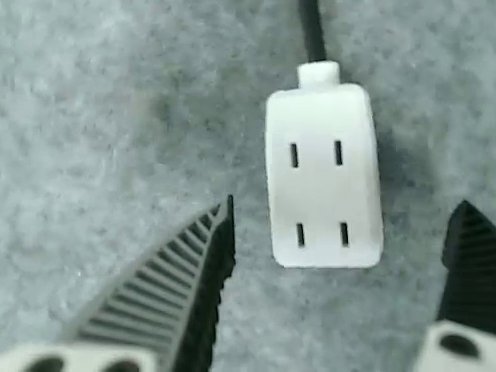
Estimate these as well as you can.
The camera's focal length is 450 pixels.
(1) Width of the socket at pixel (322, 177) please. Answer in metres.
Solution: 0.029
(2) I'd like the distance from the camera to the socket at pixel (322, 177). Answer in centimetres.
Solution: 11.4
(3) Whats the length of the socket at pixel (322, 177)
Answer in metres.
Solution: 0.054
